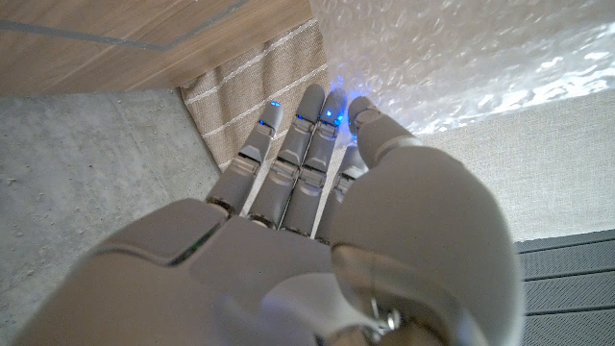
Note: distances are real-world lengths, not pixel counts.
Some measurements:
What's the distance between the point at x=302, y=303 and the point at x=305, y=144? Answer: About 8.6 centimeters.
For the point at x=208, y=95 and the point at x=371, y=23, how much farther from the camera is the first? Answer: About 57.3 centimeters.
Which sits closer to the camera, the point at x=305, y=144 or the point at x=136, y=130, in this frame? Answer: The point at x=305, y=144.
